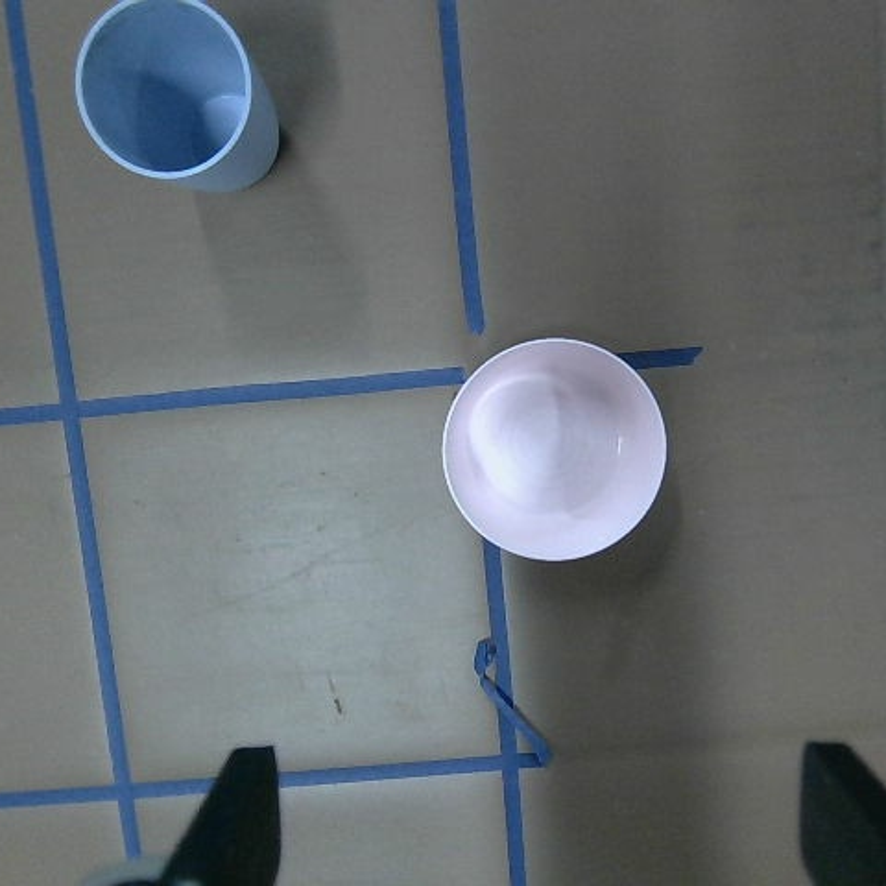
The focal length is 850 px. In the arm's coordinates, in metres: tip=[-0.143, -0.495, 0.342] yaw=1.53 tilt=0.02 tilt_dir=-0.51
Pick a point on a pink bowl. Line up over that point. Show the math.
Pink bowl: at (552, 451)
Spot straight below the gripper: (504, 471)
Error right in the image ~ 0.028 m
Error up in the image ~ 0.011 m
Image right, in the arm's axes = (cos(yaw), sin(yaw)) = (cos(1.53), sin(1.53)) = (0.041, 0.999)
Image up, in the arm's axes = (-sin(yaw), cos(yaw)) = (-0.999, 0.041)
Move = error right * image right + error up * image up = 0.028 * (0.041, 0.999) + 0.011 * (-0.999, 0.041) = (-0.010, 0.028) m
Goal = tip + move = (-0.143, -0.495) + (-0.010, 0.028) = (-0.153, -0.467) m
Distance to move = sqrt((-0.010)**2 + 0.028**2) = 0.030 m
Lined up already (within 0.02 m)? 0.030 >= 0.02, so no
